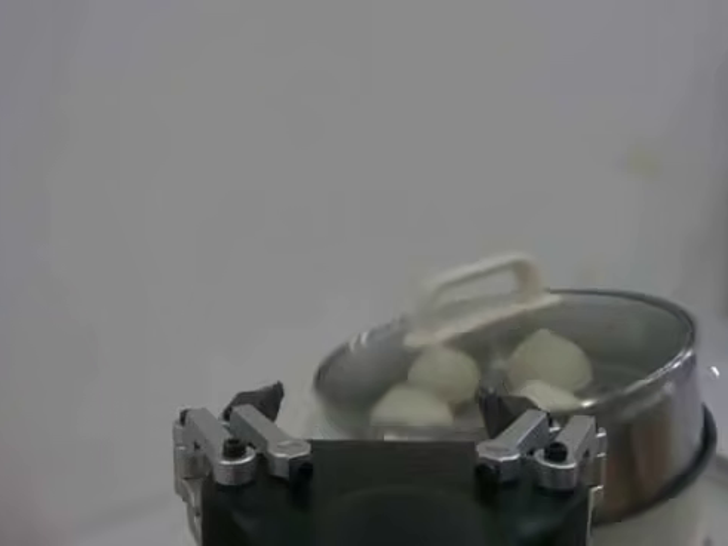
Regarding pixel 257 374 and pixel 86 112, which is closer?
pixel 86 112

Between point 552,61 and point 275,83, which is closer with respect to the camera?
point 275,83

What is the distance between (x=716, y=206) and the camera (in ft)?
2.74

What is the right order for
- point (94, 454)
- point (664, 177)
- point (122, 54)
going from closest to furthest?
point (122, 54) < point (94, 454) < point (664, 177)

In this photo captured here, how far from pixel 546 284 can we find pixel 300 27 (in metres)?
0.53

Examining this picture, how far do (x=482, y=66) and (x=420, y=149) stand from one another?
0.494 ft

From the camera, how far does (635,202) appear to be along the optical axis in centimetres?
79.7

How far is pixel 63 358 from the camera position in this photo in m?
0.65

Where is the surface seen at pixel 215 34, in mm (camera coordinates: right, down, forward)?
(-194, -311, 635)

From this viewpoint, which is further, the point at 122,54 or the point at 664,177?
the point at 664,177

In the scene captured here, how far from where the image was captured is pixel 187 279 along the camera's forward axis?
2.212ft

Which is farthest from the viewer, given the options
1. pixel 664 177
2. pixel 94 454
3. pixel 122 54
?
pixel 664 177

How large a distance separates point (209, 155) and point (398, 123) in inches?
10.50

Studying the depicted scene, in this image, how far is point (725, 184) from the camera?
0.83 metres

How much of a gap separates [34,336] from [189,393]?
21.4 cm

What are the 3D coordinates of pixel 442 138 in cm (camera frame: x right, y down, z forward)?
(11.5, -19.7, 71.7)

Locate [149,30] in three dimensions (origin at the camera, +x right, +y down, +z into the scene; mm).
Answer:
(-274, -309, 617)

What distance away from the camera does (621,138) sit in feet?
2.54

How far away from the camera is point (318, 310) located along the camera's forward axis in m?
0.72

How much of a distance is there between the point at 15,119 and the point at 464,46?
60.1 cm

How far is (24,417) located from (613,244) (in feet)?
3.00

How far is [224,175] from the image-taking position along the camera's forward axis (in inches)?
26.14

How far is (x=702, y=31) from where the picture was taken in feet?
2.55
